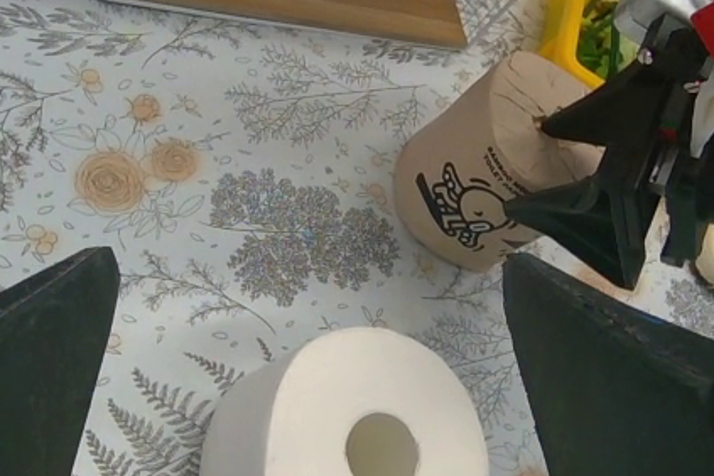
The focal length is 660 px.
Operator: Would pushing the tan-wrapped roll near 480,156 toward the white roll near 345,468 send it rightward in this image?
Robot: no
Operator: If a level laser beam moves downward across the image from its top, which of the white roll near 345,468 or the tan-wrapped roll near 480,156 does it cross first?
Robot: the tan-wrapped roll
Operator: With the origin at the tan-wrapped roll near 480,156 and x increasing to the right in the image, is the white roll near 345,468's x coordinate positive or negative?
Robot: negative
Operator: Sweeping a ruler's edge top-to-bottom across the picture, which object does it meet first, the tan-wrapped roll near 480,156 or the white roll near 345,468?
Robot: the tan-wrapped roll
